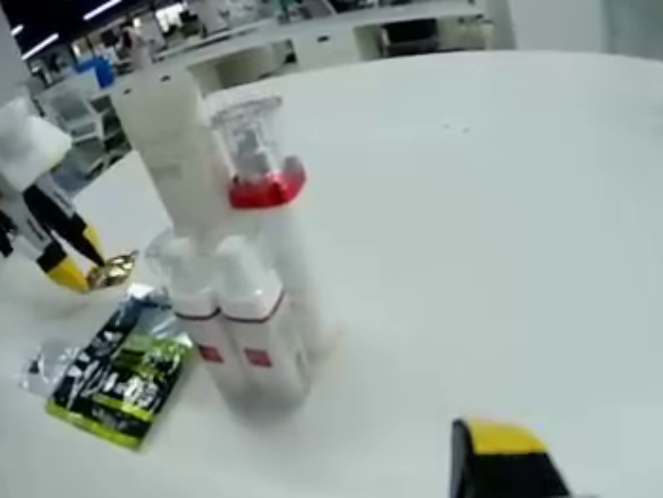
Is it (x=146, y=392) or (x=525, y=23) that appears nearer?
(x=146, y=392)

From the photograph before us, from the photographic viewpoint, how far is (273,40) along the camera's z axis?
2.327 meters

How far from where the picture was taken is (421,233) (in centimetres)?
35.4

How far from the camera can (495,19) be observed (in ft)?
7.640

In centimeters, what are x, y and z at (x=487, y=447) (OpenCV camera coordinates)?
(4.7, 5.3, 9.5)

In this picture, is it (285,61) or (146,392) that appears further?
(285,61)

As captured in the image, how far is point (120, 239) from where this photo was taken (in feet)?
1.521

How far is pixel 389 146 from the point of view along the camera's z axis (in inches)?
20.52

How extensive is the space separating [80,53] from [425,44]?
4.236 meters

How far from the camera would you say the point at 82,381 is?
265mm

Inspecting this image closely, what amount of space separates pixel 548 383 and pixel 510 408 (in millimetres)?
31

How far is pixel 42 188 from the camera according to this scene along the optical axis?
32.8cm

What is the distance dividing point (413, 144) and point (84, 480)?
509 mm

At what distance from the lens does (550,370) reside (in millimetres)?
217

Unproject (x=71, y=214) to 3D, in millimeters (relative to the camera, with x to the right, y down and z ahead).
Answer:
(-277, -39, 361)

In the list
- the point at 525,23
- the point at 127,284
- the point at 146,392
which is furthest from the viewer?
the point at 525,23

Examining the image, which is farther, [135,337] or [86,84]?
[86,84]

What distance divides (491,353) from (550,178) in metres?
0.247

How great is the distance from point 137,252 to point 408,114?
1.498ft

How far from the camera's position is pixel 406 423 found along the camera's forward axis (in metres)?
0.212

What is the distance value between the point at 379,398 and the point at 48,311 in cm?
37.1

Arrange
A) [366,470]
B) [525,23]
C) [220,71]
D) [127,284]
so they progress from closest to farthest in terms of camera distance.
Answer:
[366,470]
[127,284]
[525,23]
[220,71]

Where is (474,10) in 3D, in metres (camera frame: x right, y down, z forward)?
(0.998, -1.440, 2.056)
